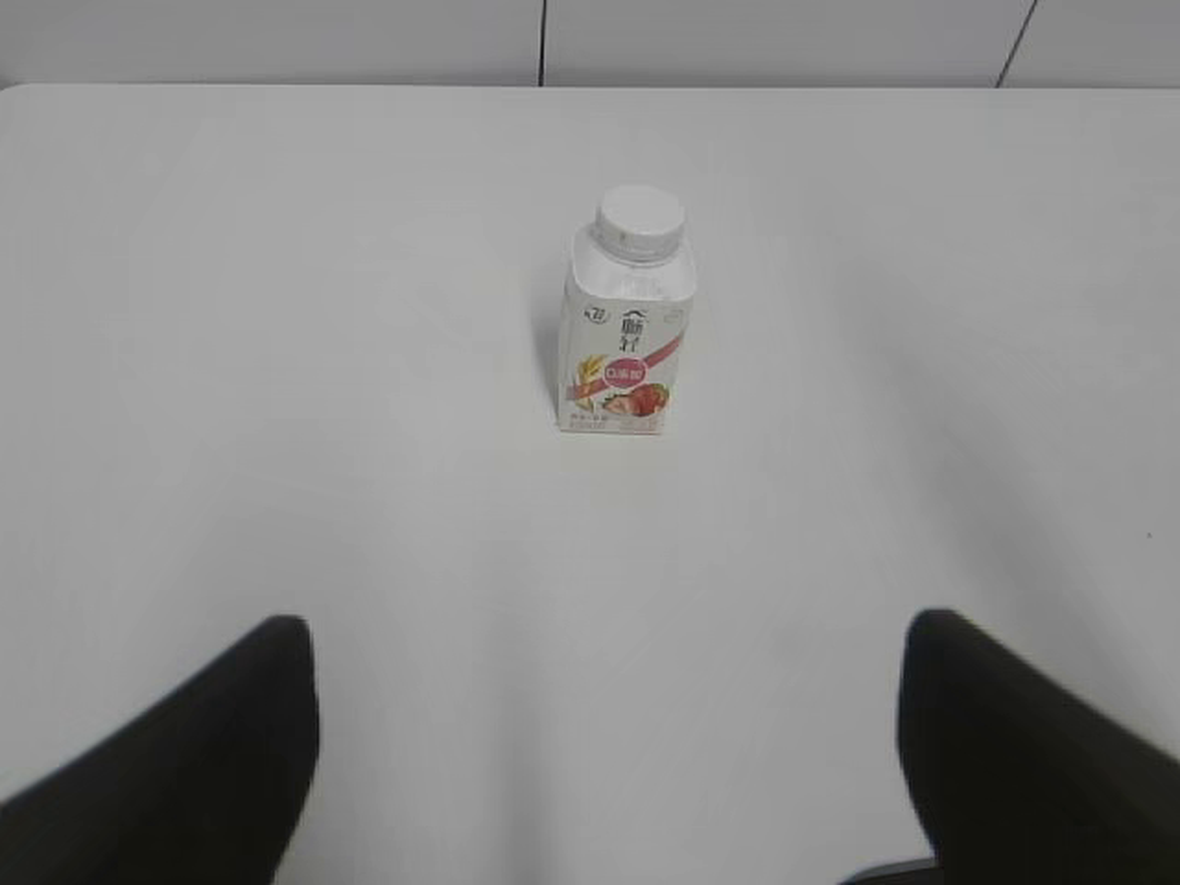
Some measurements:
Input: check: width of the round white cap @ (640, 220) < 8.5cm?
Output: Yep.
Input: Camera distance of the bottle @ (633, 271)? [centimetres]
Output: Its depth is about 40.1cm.
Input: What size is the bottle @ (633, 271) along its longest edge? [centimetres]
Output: It comes to about 12.4cm.
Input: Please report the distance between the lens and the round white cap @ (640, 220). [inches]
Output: The round white cap @ (640, 220) sits about 15.5in away.
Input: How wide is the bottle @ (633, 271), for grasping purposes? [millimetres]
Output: 56mm
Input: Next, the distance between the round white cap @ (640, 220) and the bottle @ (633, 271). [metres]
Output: My estimate is 0.023m.
